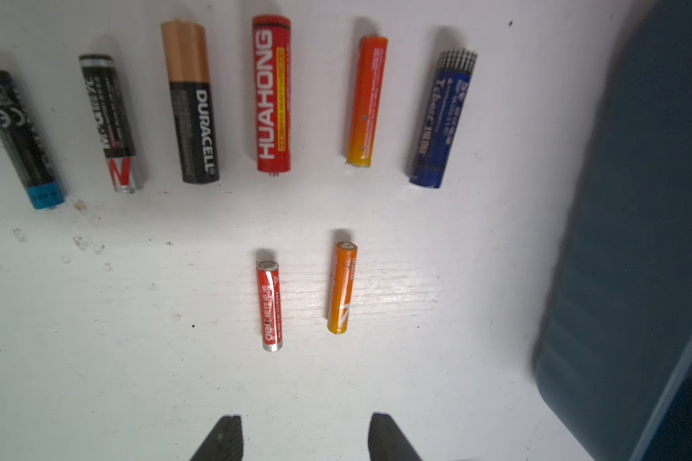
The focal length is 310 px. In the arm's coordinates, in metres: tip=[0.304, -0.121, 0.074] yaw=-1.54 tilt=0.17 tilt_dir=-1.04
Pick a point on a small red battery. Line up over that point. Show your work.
Small red battery: at (270, 305)
Where the gripper would land: (290, 311)
Offset right in the image: about -0.009 m
Offset up in the image: about 0.010 m
Image right, in the arm's axes = (cos(yaw), sin(yaw)) = (cos(-1.54), sin(-1.54)) = (0.031, -1.000)
Image up, in the arm's axes = (-sin(yaw), cos(yaw)) = (1.000, 0.031)
Move = offset right * image right + offset up * image up = -0.009 * (0.031, -1.000) + 0.010 * (1.000, 0.031) = (0.010, 0.009) m
Goal = tip + move = (0.304, -0.121) + (0.010, 0.009) = (0.314, -0.112) m
Length of the move = sqrt(0.010^2 + 0.009^2) = 0.013 m
Lined up to begin with (within 0.02 m)? 0.013 < 0.02, so yes
